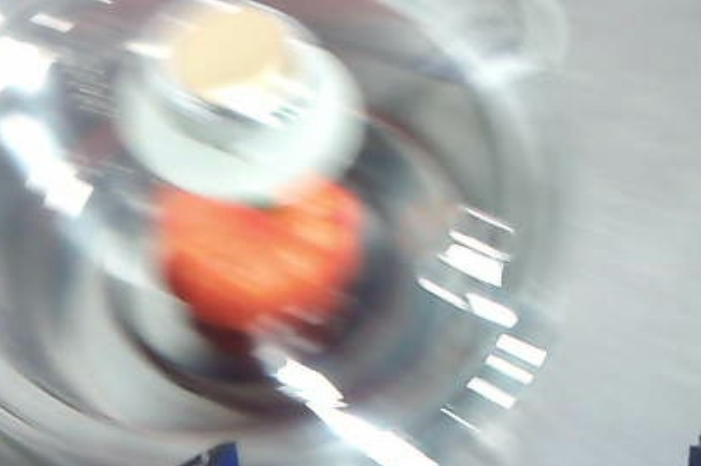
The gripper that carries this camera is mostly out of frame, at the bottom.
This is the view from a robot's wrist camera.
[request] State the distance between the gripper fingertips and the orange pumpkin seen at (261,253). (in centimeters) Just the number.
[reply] 20.5
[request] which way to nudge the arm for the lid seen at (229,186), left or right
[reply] left
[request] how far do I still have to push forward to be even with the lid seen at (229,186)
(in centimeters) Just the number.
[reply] 14.1
